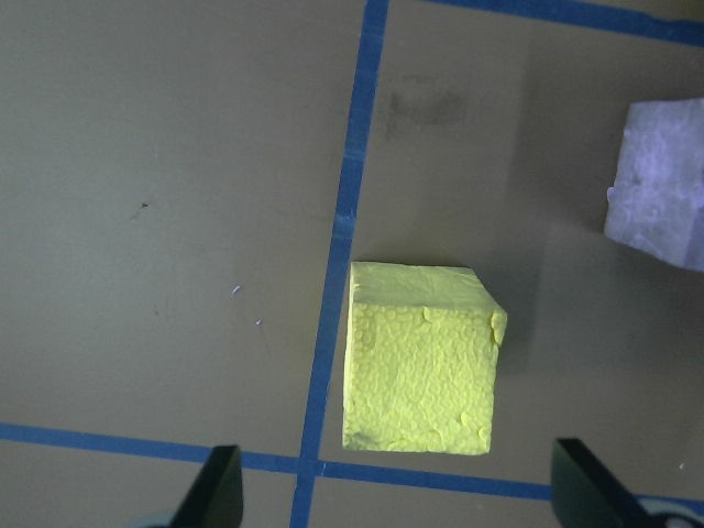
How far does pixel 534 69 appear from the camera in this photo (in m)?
0.226

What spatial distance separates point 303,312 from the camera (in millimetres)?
253

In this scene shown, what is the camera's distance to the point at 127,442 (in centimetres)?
27.0

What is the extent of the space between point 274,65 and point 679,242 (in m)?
0.178

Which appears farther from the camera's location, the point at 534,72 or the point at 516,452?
the point at 516,452

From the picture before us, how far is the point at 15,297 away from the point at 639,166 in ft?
0.968

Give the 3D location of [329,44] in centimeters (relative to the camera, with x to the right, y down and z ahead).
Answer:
(-1.2, -9.5, 22.2)

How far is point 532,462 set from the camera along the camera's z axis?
27.8 cm

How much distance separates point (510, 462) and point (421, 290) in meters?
0.133

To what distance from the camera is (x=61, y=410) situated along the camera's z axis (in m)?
0.265

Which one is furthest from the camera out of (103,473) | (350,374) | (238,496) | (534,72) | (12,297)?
(103,473)

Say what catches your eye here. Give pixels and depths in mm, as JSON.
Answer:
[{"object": "yellow block", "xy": [418, 363], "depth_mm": 188}]

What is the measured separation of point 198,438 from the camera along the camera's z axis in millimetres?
270

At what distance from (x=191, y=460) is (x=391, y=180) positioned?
18.2 centimetres

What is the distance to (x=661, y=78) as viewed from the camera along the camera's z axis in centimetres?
22.7

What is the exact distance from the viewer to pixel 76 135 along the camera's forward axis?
230mm

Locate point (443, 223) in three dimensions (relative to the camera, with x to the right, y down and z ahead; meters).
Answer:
(0.042, -0.019, 0.243)

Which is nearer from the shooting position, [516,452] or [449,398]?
[449,398]
